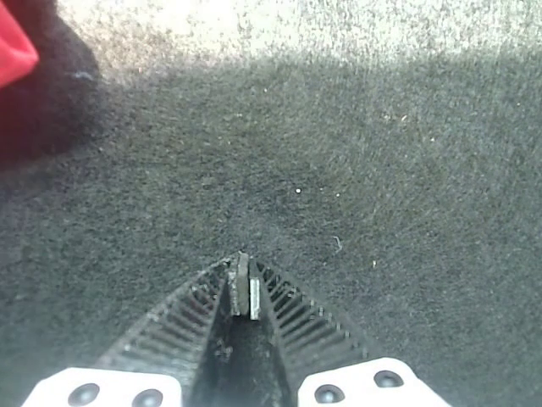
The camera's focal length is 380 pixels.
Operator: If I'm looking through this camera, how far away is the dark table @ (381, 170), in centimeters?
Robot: 12.0 centimeters
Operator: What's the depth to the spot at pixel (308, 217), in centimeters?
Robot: 12.0 centimeters
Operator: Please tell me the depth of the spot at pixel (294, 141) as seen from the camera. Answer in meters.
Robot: 0.118 meters
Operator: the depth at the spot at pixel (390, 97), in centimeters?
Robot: 11.9 centimeters
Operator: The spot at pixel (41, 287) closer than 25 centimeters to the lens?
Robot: yep
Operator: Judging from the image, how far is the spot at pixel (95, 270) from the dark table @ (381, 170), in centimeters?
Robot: 9.3 centimeters
